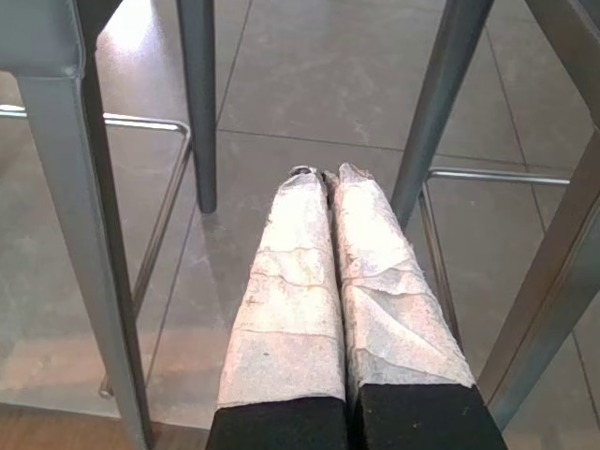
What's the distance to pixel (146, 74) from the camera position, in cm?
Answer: Approximately 127.1 cm
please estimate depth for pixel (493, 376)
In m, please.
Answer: Approximately 0.520 m
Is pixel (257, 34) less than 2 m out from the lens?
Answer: Yes
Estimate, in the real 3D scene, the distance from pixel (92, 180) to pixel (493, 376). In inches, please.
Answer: Approximately 14.3 in
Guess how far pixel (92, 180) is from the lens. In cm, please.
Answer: Approximately 40.2 cm
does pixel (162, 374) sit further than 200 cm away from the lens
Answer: No
